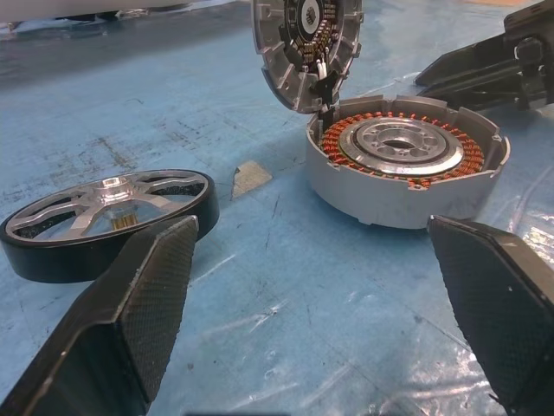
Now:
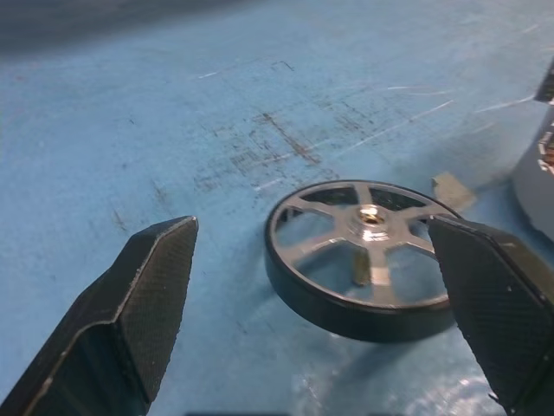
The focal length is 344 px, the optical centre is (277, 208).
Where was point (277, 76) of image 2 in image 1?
[125, 109]
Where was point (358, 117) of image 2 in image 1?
[187, 130]
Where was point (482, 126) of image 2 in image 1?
[300, 124]
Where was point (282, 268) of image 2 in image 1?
[2, 232]
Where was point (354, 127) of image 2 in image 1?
[180, 138]
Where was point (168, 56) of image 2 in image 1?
[30, 106]
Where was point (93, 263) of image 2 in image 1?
out of view
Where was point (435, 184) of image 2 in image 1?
[238, 171]
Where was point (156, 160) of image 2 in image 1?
out of view
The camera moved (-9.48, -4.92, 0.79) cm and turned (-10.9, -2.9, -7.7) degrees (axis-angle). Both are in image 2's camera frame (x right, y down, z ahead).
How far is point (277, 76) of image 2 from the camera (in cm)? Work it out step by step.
Same point in image 1: (125, 109)
Lens distortion: small
With the camera's turn undone = (125, 109) rotated by (10.9, 2.9, 7.7) degrees = (154, 16)
Parallax in x = 154 - 277 = -123 px
Pixels from centre = 154 - 277 = -123 px
Depth = (focal length * move right - pixels from centre * move ahead) / parallax = (344 * (-9.48) - (-123) * 0.79) / (-123) = (-3261.12 - (-97.17)) / (-123) = -3163.95 / (-123) = 25.7 cm
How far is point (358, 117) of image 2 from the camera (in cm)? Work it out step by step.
Same point in image 1: (187, 130)
Lens distortion: small
With the camera's turn undone = (187, 130) rotated by (10.9, 2.9, 7.7) degrees = (216, 48)
Parallax in x = 216 - 358 = -142 px
Pixels from centre = 216 - 277 = -61 px
Depth = (focal length * move right - pixels from centre * move ahead) / parallax = (344 * (-9.48) - (-61) * 0.79) / (-142) = (-3261.12 - (-48.19)) / (-142) = -3212.93 / (-142) = 22.6 cm
